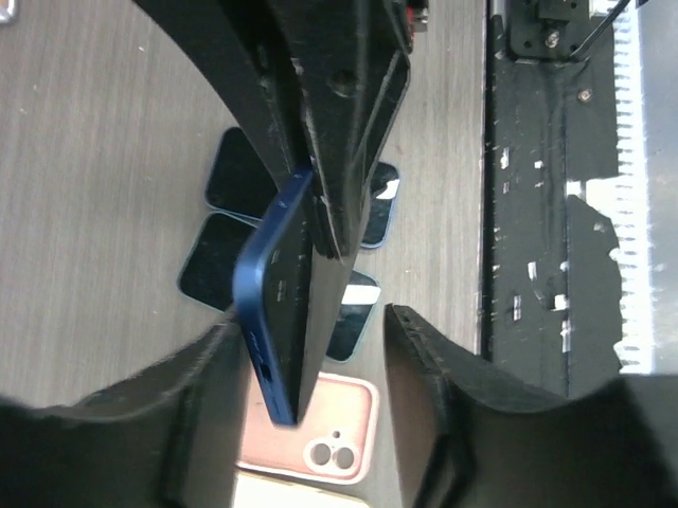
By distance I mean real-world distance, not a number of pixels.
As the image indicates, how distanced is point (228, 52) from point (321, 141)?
38 millimetres

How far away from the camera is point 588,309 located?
364mm

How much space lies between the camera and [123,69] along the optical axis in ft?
1.236

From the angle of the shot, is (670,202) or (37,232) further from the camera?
(670,202)

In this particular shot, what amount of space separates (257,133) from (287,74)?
0.069ft

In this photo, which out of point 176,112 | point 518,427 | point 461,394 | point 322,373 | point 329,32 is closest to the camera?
point 518,427

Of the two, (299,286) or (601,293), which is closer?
(299,286)

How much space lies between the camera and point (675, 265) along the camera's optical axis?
14.67 inches

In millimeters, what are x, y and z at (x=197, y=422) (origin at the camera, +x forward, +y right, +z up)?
(84, -26, -31)

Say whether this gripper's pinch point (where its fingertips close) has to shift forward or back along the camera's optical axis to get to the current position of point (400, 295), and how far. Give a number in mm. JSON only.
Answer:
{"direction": "forward", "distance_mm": 213}

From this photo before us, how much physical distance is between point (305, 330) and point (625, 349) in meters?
0.316

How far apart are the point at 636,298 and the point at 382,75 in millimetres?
321

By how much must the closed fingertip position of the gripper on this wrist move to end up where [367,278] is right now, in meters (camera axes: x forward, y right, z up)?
(0.209, 0.026, -0.001)

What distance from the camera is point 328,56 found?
120mm

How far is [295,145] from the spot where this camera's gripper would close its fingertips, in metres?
0.057

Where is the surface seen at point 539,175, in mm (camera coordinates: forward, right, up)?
(380, 166, 65)

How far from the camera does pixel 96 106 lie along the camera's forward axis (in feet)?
1.218

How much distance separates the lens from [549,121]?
1.267 ft

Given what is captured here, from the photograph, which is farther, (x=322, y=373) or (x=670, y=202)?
(x=670, y=202)

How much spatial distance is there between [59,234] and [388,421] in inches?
11.60

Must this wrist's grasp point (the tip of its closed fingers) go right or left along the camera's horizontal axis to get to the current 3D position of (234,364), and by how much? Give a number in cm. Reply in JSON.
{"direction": "left", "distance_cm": 2.2}

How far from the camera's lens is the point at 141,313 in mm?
350

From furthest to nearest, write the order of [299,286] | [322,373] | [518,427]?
[322,373]
[299,286]
[518,427]

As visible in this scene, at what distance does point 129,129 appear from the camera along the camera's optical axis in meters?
0.370

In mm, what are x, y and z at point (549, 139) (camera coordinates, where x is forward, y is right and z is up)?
(384, 176, 96)

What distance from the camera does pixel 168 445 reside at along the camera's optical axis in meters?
0.069

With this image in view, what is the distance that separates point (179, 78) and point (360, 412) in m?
0.306
